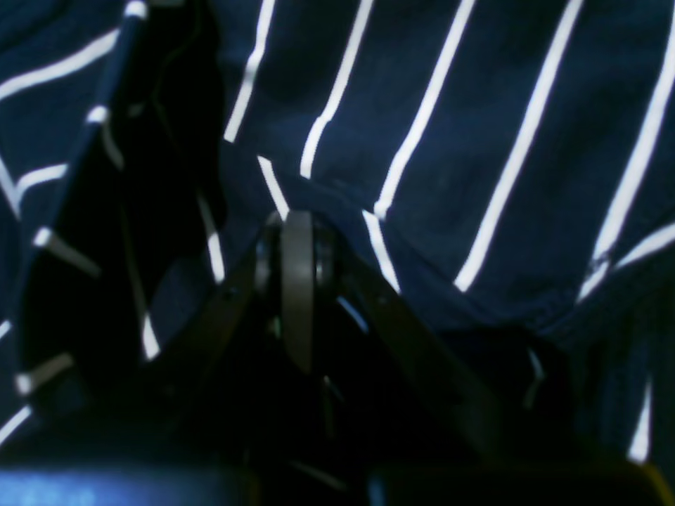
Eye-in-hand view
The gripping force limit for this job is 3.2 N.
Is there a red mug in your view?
No, there is no red mug in view.
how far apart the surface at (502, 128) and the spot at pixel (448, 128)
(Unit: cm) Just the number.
1.4
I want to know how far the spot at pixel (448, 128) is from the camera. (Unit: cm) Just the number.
11.2
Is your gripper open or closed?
It looks closed or nearly closed, though the dark view makes it hard to be certain.
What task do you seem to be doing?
Handling or grasping fabric
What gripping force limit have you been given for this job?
The gripping force limit is 3.2 N.
